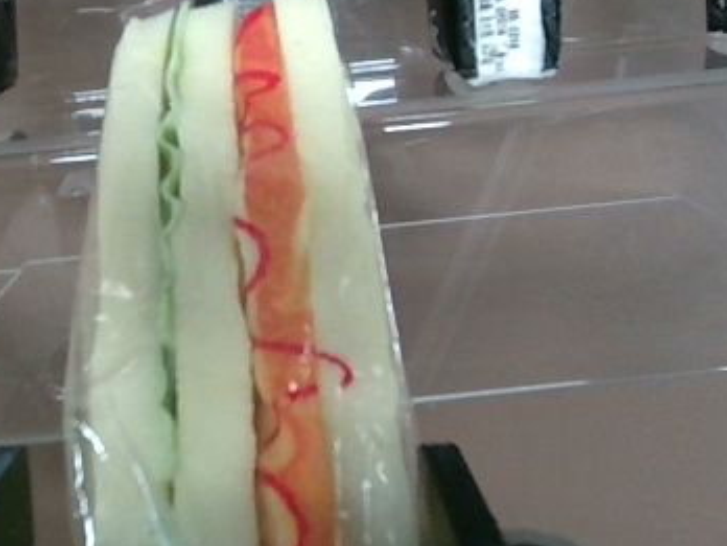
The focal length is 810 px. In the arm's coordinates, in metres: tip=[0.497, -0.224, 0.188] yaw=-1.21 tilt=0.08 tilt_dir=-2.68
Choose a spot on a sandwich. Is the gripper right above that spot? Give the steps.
Sandwich: pixel (241, 375)
Where the gripper would land: (230, 464)
Error right in the picture ~ 0.004 m
Error up in the picture ~ 0.026 m
Picture right, in the arm's axes = (cos(yaw), sin(yaw)) = (cos(-1.21), sin(-1.21)) = (0.353, -0.936)
Picture up, in the arm's axes = (-sin(yaw), cos(yaw)) = (0.936, 0.353)
Move = error right * picture right + error up * picture up = 0.004 * (0.353, -0.936) + 0.026 * (0.936, 0.353) = (0.026, 0.005) m
New position = tip + move = (0.497, -0.224) + (0.026, 0.005) = (0.523, -0.219) m
Distance to move = sqrt(0.026**2 + 0.005**2) = 0.026 m
Lined up (within 0.02 m)? 0.026 >= 0.02, so no
